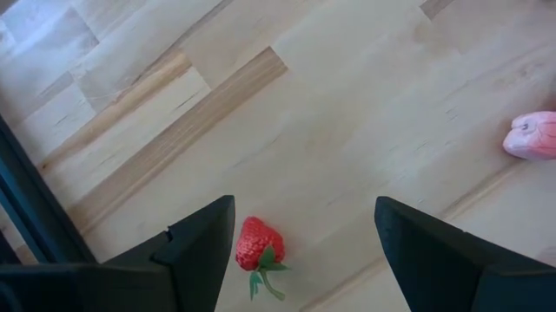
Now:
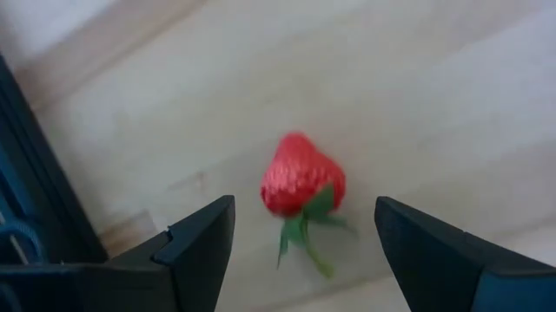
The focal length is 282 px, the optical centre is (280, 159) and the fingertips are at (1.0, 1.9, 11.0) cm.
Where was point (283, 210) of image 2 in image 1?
[248, 265]
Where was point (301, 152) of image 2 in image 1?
[254, 230]
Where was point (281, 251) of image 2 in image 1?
[252, 292]
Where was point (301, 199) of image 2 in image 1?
[256, 257]
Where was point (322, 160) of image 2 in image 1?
[266, 232]
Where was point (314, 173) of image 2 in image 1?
[261, 241]
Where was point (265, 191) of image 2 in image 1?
[237, 256]
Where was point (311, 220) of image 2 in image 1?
[267, 268]
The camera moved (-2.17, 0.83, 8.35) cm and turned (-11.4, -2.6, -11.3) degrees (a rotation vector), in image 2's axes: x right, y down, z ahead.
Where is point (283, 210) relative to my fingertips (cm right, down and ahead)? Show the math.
Same point in image 1: (248, 265)
Lens distortion: small
Corrected for the turn = (248, 265) rotated by (11.4, 2.6, 11.3) degrees = (248, 198)
Shift in x = 248 - 283 = -35 px
Pixels from centre = 248 - 280 = -32 px
Depth = (focal length * move right - pixels from centre * move ahead) / shift = (282 * (-2.17) - (-32) * 8.35) / (-35) = (-611.94 - (-267.2)) / (-35) = -344.74 / (-35) = 9.8 cm
Right of the camera = (x - centre x) * depth / focal length = (283 - 280) * 9.8 / 282 = 0.1 cm
Down from the camera = (y - centre y) * depth / focal length = (210 - 159) * 9.8 / 282 = 1.8 cm
Offset = (right, down, depth) - fingertips = (0.1, 1.8, 9.8) - (1.0, 1.9, 11.0) = (-0.9, -0.1, -1.2) cm
Would closing now pinch that exact spot? yes
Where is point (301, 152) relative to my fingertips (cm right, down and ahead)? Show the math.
Same point in image 1: (254, 230)
Lens distortion: small
Corrected for the turn = (254, 230) rotated by (11.4, 2.6, 11.3) degrees = (260, 168)
Shift in x = 260 - 301 = -41 px
Pixels from centre = 260 - 280 = -20 px
Depth = (focal length * move right - pixels from centre * move ahead) / shift = (282 * (-2.17) - (-20) * 8.35) / (-41) = (-611.94 - (-167)) / (-41) = -444.94 / (-41) = 10.9 cm
Right of the camera = (x - centre x) * depth / focal length = (301 - 280) * 10.9 / 282 = 0.8 cm
Down from the camera = (y - centre y) * depth / focal length = (152 - 159) * 10.9 / 282 = -0.3 cm
Offset = (right, down, depth) - fingertips = (0.8, -0.3, 10.9) - (1.0, 1.9, 11.0) = (-0.2, -2.2, -0.1) cm
Would closing now pinch that exact spot? no
